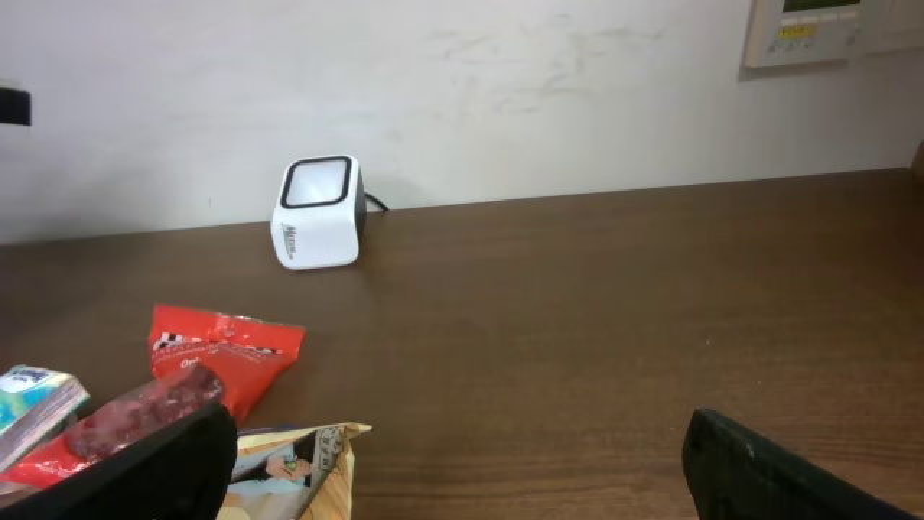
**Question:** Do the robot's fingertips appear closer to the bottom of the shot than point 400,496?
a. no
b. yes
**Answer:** a.

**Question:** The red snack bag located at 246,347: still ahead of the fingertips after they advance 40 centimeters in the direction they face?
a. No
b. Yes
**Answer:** a.

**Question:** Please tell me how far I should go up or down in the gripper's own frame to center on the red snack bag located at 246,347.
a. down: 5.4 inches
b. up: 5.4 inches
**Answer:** a.

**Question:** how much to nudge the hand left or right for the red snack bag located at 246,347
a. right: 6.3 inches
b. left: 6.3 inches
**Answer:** b.

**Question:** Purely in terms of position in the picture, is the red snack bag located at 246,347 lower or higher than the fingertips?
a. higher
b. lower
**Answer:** a.

